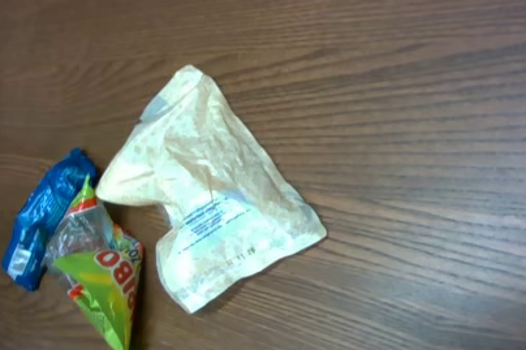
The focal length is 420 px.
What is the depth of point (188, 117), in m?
0.383
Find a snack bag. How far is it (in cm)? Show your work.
Position in the image: (94, 254)
Edges: (77, 302), (143, 251)
Apparent size = √((143 − 77)² + (302 − 251)²) = 83 px
Actual size ≈ 7.8 cm
Depth = focal length × actual size ÷ apparent size = 420 × 7.8 ÷ 83 = 39.5 cm
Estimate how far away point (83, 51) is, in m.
0.515
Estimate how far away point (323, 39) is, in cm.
34.9
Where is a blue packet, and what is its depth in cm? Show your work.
Position in the image: (42, 212)
Edges: (13, 278), (80, 150)
Apparent size = √((80 − 13)² + (278 − 150)²) = 144 px
Actual size ≈ 16.7 cm
Depth = focal length × actual size ÷ apparent size = 420 × 16.7 ÷ 144 = 48.7 cm
